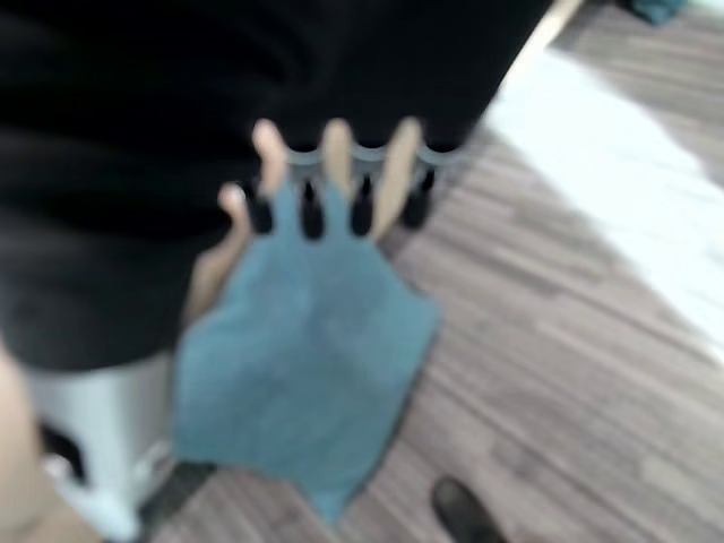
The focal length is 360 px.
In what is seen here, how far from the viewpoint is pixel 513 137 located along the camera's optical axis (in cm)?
81.2

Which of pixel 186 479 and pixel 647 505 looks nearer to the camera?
pixel 647 505

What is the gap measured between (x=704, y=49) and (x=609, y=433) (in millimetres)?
898

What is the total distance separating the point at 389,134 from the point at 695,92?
103.8 cm

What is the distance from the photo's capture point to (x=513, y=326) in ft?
2.047

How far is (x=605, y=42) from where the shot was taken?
0.864 metres

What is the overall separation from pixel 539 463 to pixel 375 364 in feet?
0.959

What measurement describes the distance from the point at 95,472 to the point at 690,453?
689 millimetres

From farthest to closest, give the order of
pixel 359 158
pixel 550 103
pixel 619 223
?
pixel 550 103
pixel 619 223
pixel 359 158

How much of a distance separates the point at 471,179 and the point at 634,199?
11.84 inches

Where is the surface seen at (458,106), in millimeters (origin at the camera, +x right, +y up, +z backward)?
(26, 41, -80)

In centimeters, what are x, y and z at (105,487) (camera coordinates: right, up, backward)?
(-10.6, -8.8, -15.8)

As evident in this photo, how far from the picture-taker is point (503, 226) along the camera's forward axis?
0.720 meters

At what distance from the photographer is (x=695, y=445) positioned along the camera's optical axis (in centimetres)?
48.9

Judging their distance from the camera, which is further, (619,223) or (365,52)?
(619,223)

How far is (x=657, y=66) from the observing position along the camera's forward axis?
79.2 centimetres

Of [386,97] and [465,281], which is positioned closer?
[386,97]

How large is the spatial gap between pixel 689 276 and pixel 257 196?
763 millimetres

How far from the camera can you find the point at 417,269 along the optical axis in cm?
72.3

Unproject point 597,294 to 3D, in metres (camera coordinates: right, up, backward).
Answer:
(0.434, -0.010, -0.615)

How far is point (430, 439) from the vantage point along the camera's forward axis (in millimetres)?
575

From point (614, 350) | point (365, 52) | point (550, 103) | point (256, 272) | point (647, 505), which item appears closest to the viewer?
point (365, 52)

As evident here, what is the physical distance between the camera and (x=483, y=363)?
60.7 centimetres
